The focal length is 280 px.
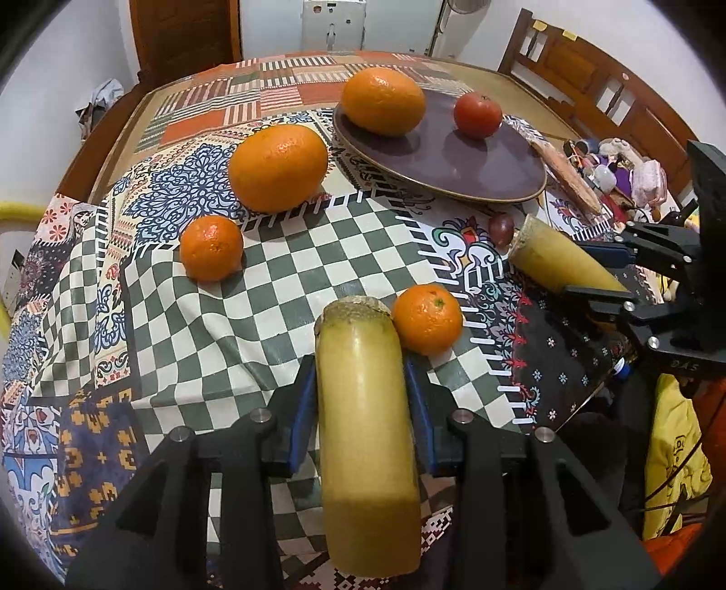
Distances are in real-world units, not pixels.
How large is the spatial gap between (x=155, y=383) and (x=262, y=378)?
66 millimetres

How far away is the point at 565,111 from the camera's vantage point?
0.90 metres

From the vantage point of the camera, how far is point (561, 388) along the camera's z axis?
0.13 m

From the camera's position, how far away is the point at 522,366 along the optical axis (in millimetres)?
134

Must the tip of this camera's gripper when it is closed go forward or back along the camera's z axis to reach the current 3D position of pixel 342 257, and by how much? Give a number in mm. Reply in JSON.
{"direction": "forward", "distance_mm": 27}

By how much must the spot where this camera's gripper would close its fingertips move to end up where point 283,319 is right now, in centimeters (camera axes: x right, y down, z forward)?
(-4.0, -2.1, 0.6)

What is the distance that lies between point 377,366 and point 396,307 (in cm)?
3.3

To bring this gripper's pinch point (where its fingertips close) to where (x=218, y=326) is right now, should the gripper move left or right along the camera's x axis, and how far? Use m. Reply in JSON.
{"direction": "left", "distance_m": 0.069}

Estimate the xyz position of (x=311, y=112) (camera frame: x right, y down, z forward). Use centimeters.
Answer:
(-5.5, -18.9, 24.4)

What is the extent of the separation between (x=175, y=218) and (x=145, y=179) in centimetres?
8.3

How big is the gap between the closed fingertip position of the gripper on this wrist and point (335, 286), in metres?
0.04

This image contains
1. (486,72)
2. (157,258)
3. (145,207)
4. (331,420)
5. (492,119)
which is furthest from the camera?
(486,72)

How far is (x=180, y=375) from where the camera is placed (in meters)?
0.11

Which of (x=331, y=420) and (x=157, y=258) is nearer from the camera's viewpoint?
(x=331, y=420)

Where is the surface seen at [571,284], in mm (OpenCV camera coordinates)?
(125, -5, 134)

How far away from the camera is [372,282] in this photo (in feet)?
0.50

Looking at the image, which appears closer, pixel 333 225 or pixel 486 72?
pixel 333 225

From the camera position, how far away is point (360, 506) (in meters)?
0.07

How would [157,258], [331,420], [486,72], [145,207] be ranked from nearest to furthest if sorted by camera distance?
[331,420] → [157,258] → [145,207] → [486,72]

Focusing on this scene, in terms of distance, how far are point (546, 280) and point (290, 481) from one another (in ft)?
0.58

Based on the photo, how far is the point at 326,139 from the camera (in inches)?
8.52

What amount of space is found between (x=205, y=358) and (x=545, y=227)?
0.20 m

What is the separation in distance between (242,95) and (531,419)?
92.0cm

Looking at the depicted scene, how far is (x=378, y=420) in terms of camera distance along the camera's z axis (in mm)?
87

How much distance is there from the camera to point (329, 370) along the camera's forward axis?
0.10 metres

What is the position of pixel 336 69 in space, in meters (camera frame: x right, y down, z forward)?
(-0.097, -0.780, 0.742)
